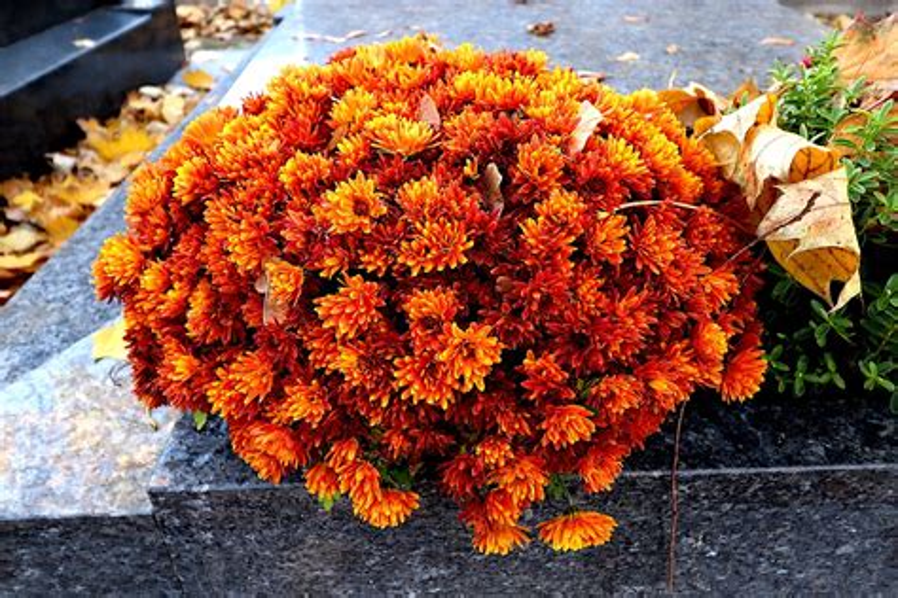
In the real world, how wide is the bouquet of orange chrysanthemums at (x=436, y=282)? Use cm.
roughly 42.7 cm
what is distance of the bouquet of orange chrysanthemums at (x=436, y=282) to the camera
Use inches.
roughly 32.3 in
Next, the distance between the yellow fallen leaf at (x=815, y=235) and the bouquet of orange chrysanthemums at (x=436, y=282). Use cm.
roughly 24.1 cm
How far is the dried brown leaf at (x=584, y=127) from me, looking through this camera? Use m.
roughly 0.884 m
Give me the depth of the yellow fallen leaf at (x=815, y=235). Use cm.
roughly 80.7 cm
